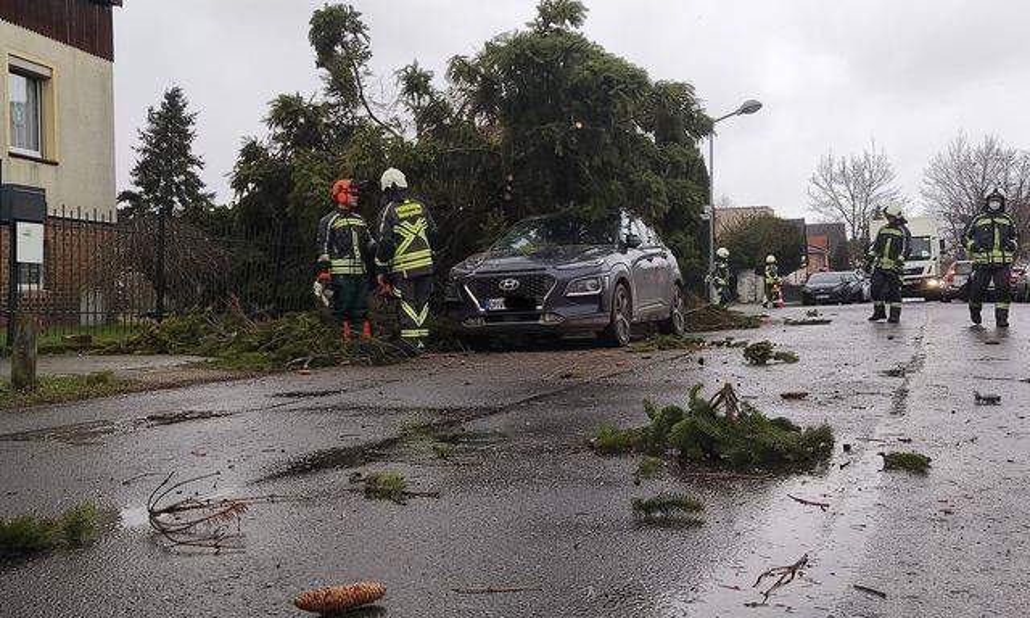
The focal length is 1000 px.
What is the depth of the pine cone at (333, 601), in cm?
274.6
